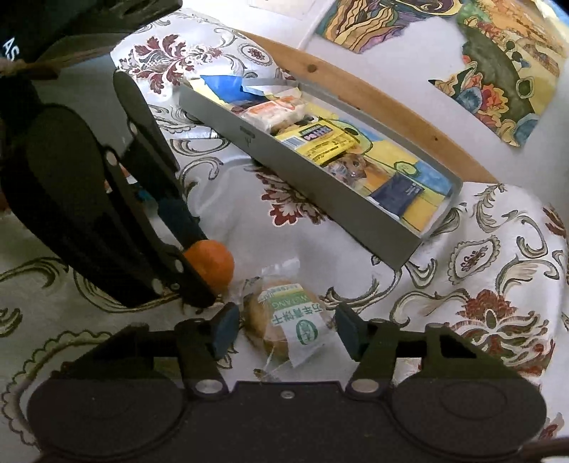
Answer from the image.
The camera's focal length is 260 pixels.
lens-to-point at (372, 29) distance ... 0.424 m
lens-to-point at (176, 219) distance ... 0.167 m
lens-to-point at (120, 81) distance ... 0.108 m
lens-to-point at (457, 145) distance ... 0.385 m
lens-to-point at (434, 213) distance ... 0.275 m
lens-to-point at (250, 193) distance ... 0.220 m
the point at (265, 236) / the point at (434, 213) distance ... 0.204 m
